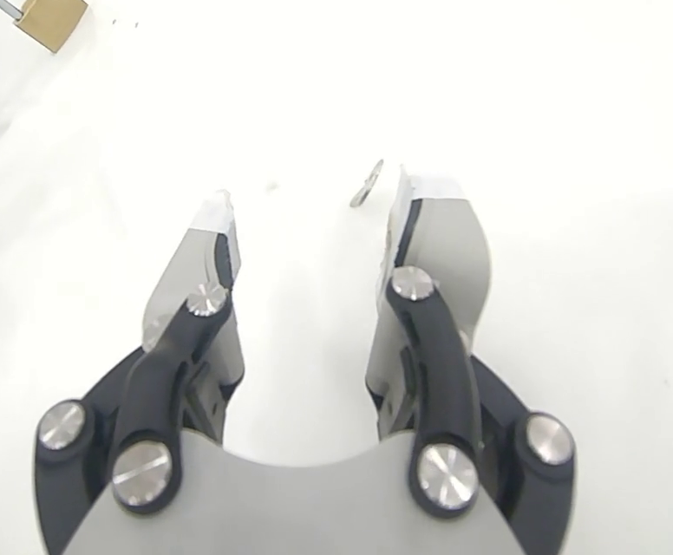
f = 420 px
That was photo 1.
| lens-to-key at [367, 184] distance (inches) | 7.0 |
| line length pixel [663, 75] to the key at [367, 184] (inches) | 4.7 |
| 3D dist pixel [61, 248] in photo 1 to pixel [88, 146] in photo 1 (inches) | 2.5 |
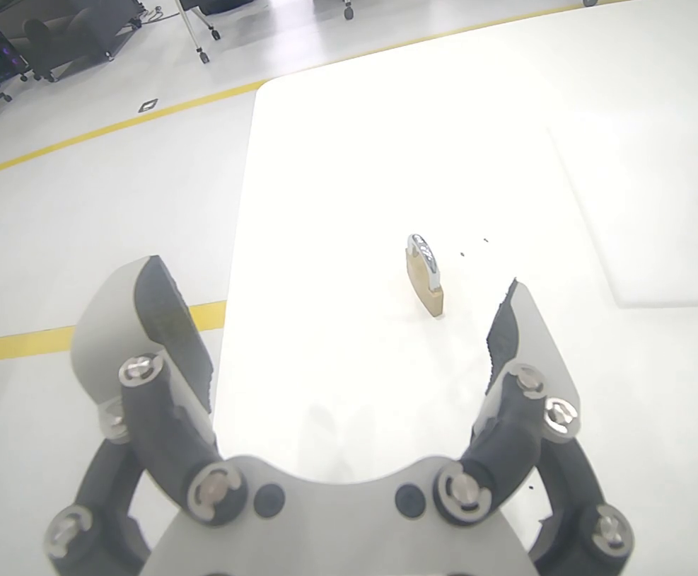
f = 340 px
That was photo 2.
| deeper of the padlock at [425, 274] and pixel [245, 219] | pixel [245, 219] |
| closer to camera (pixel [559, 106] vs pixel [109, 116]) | pixel [559, 106] |
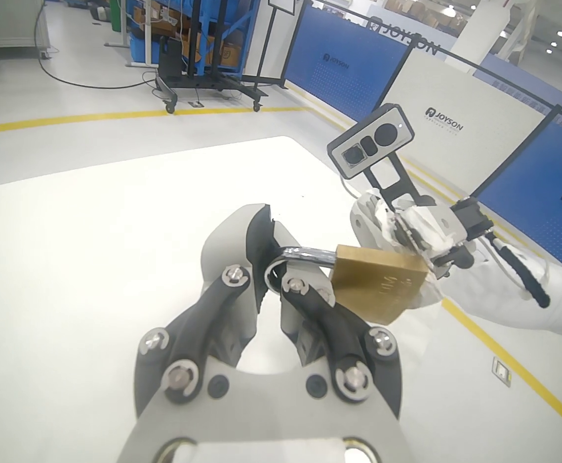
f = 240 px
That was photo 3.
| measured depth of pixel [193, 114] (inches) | 78.8 |
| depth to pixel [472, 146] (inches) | 89.9 |
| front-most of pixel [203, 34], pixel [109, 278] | pixel [109, 278] |
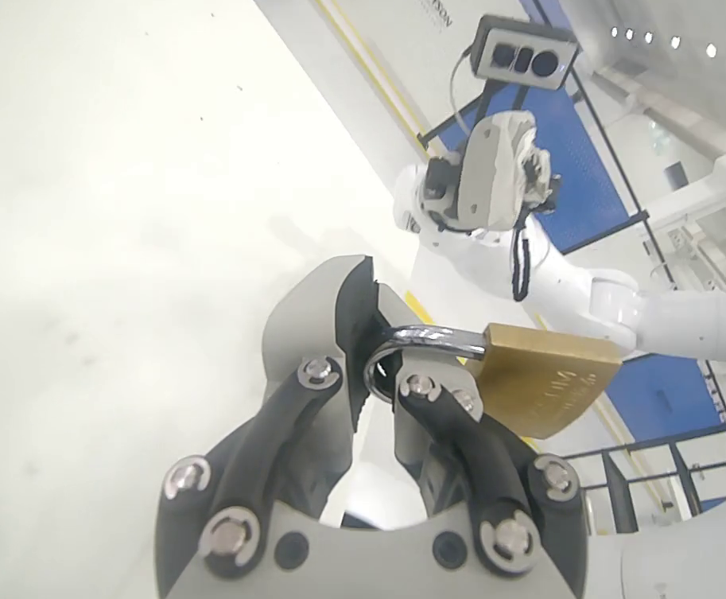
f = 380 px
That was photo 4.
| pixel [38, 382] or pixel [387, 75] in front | pixel [38, 382] |
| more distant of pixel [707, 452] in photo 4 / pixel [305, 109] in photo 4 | pixel [707, 452] in photo 4 |
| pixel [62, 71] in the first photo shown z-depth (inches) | 9.6 |
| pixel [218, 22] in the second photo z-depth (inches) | 105.2 |
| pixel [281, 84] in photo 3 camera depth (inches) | 132.1 |
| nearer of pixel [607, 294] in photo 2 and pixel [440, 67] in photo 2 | pixel [607, 294] in photo 2 |
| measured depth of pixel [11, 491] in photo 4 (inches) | 7.5 |
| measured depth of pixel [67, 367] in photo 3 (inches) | 8.5 |
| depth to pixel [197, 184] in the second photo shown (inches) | 60.6 |
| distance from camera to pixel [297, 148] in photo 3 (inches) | 27.9 |
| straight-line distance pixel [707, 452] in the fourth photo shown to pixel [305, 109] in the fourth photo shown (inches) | 200.5 |
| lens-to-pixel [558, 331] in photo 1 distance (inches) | 6.0 |
